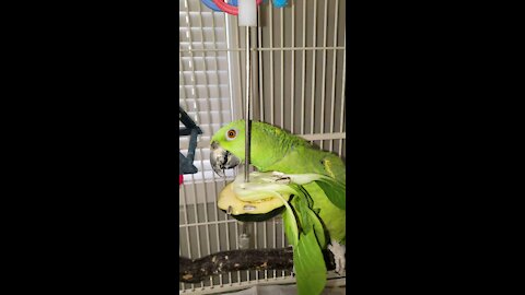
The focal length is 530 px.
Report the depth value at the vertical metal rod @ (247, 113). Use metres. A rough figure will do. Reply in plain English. The vertical metal rod @ (247, 113) lies at roughly 0.62 m from the camera.
